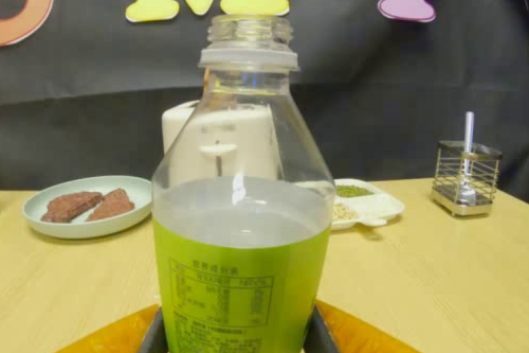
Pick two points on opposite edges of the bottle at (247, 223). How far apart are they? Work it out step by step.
Physical size ≈ 5.0 cm
Opposite edges: (153, 223), (330, 223)
Size in the image = 330 - 153 = 177 px
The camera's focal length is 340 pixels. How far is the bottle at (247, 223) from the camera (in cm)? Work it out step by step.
Distance from the camera = focal length · physical size / size in the image = 340 · 5.0 / 177 = 9.6 cm
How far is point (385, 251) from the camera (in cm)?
30.9
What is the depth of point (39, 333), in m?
0.19
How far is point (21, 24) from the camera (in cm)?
54.4
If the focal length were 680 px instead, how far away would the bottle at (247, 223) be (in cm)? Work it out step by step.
Distance from the camera = focal length · physical size / size in the image = 680 · 5.0 / 177 = 19.2 cm
